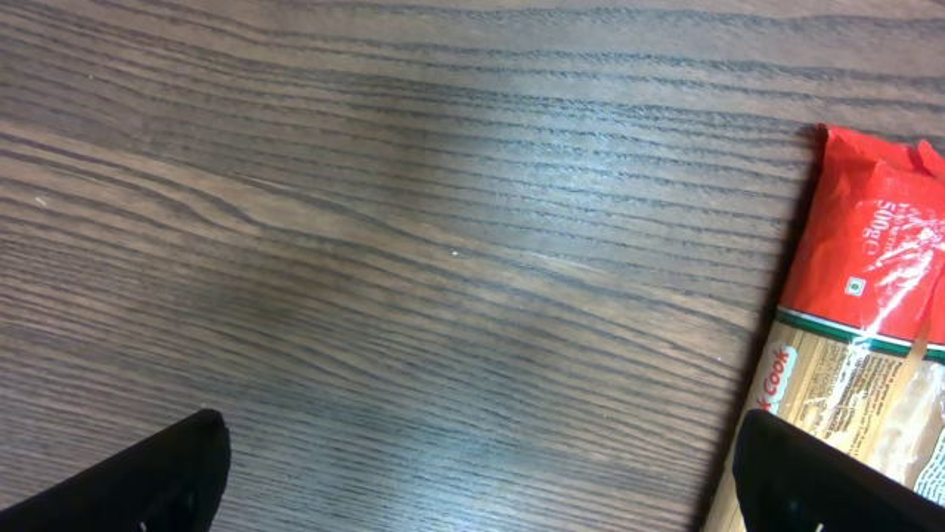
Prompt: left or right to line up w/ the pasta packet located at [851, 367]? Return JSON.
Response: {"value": "right"}

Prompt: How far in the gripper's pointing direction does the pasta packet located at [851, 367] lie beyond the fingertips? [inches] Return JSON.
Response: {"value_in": 2.4}

